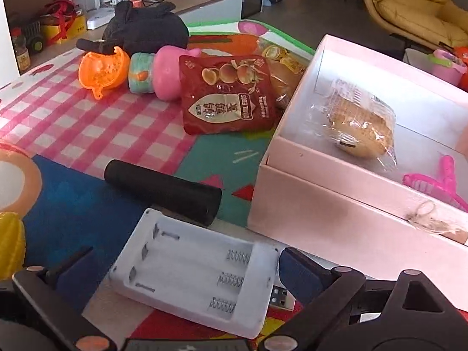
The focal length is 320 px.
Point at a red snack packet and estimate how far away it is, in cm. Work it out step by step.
Location: (228, 94)
Edges: (180, 94), (274, 88)
Span in pixels = √((274 - 180)² + (94 - 88)²) = 94 px
True span ≈ 8.0 cm
Depth = focal length × true span / span in pixels = 320 × 8.0 / 94 = 27.2 cm
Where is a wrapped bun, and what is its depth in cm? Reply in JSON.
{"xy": [360, 129], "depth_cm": 21.1}
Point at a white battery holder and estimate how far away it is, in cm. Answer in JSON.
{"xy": [196, 280], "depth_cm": 13.1}
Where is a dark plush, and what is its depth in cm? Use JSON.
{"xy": [147, 28], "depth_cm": 28.7}
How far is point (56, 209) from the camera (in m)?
0.195
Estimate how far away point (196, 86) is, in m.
0.257
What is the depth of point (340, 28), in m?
2.227
